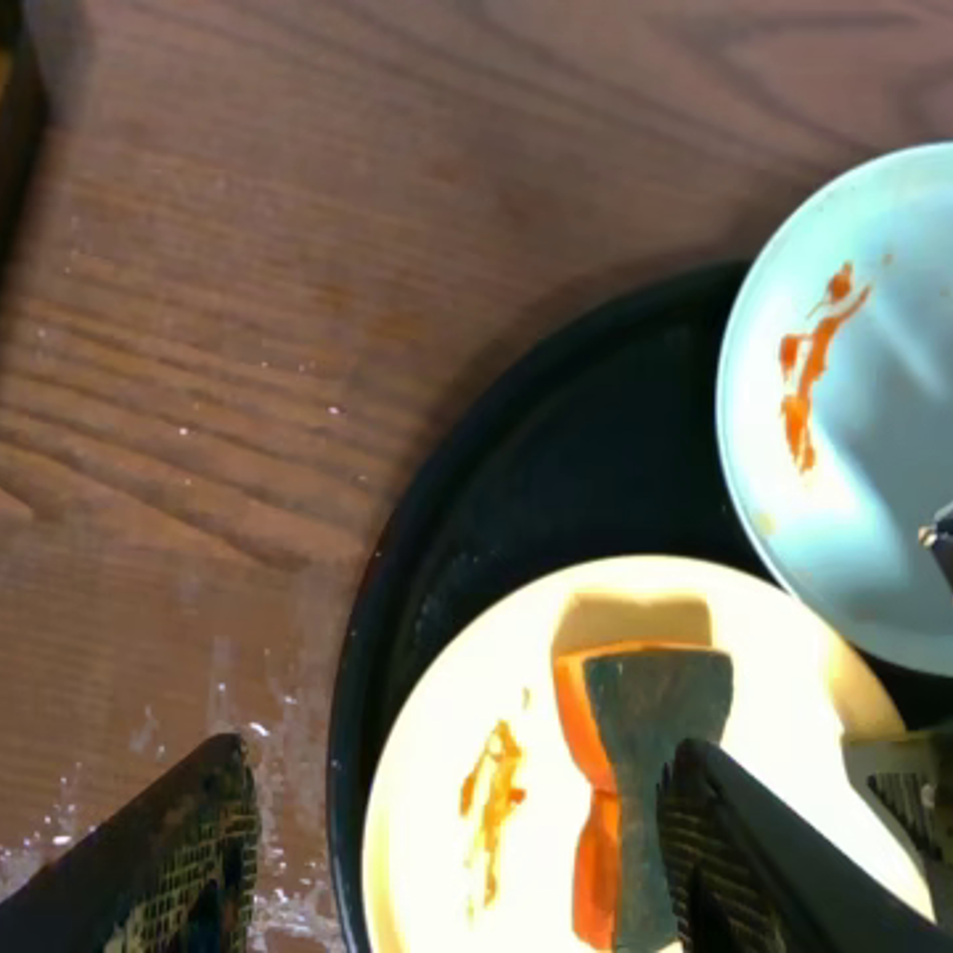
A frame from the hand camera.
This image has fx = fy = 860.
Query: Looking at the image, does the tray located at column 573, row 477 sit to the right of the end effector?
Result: yes
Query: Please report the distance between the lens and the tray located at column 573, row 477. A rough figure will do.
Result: 12 in
